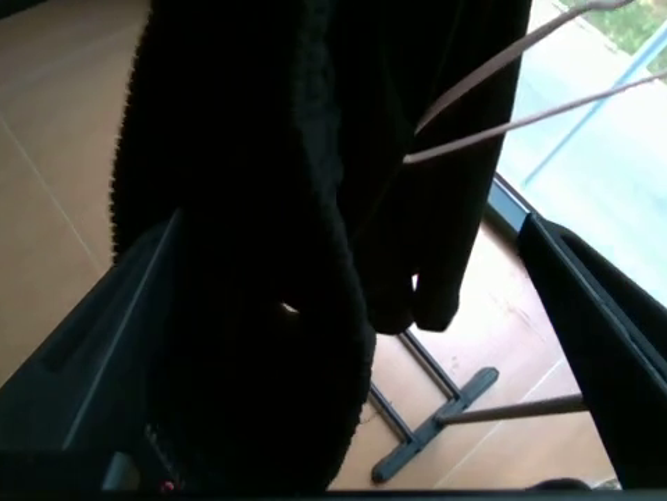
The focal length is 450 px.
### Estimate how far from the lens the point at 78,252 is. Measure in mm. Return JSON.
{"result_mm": 1208}

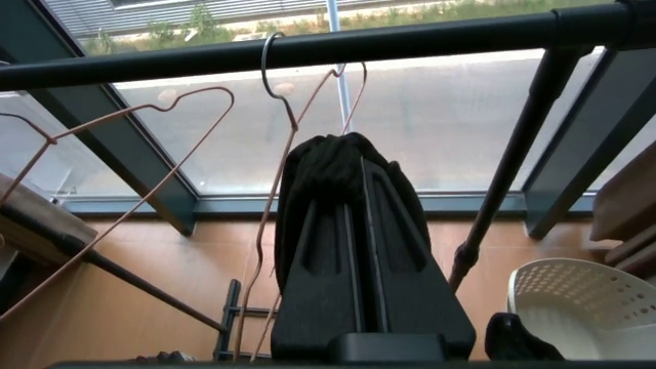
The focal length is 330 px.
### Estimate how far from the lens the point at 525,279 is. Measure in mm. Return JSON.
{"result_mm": 1028}

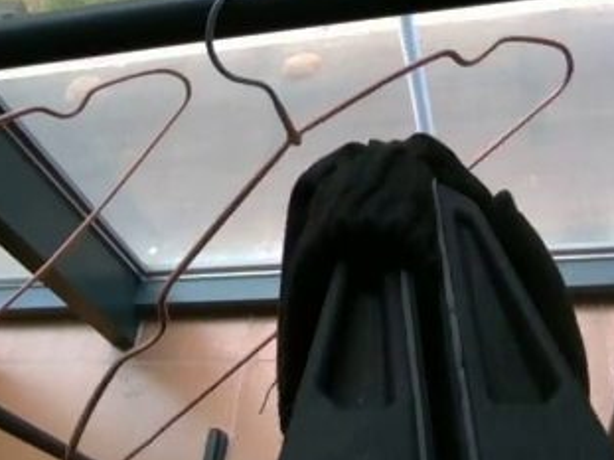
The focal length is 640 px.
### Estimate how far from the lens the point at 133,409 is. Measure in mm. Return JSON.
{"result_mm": 1634}

